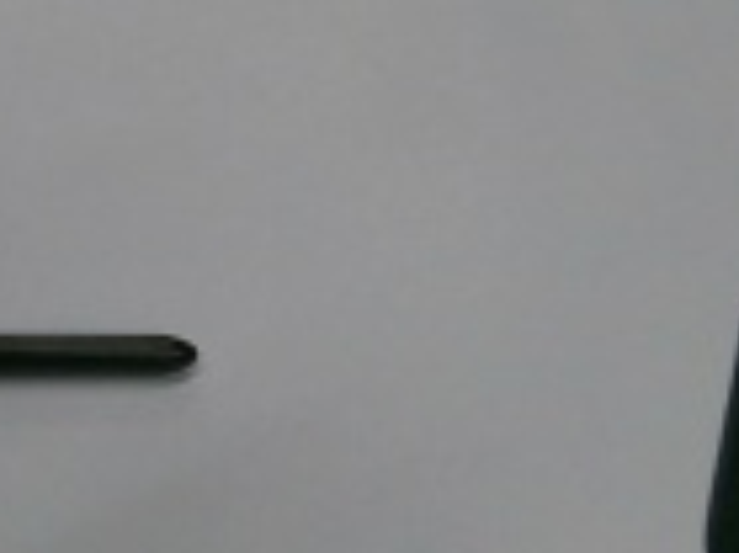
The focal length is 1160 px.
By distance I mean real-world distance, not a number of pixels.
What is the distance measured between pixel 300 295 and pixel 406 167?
0.150 ft

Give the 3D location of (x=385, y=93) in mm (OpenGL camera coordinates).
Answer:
(2, 42, -277)

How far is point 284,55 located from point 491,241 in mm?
68

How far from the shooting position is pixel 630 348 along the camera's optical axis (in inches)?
9.57

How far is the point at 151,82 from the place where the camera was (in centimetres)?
26.1

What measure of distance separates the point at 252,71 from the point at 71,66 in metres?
0.042

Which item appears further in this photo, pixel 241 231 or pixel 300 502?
pixel 241 231

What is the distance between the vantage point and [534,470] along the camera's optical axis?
0.716ft

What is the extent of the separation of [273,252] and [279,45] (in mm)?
66

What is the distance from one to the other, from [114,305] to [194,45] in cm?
8.2

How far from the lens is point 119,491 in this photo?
0.194 m

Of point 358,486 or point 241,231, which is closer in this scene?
point 358,486

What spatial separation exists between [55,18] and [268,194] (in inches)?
2.84

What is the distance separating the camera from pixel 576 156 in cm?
27.6

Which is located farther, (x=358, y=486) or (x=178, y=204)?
(x=178, y=204)

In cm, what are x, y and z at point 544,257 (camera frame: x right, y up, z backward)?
(3.4, 0.4, -25.4)

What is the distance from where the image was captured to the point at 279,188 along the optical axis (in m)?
0.249

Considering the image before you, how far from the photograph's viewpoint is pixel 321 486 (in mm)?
205

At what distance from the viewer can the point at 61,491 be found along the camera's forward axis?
19.1 cm

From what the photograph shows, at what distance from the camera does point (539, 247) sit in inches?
10.06

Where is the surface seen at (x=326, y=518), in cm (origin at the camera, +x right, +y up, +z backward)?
(-0.8, -4.1, -20.1)
